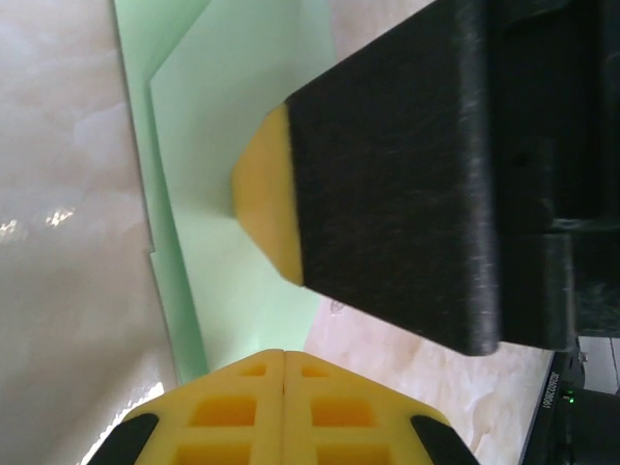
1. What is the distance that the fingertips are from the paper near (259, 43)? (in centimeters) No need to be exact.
Approximately 11 centimeters.
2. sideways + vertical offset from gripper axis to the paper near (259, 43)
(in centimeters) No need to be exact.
Left by 1 centimeter, up by 7 centimeters.
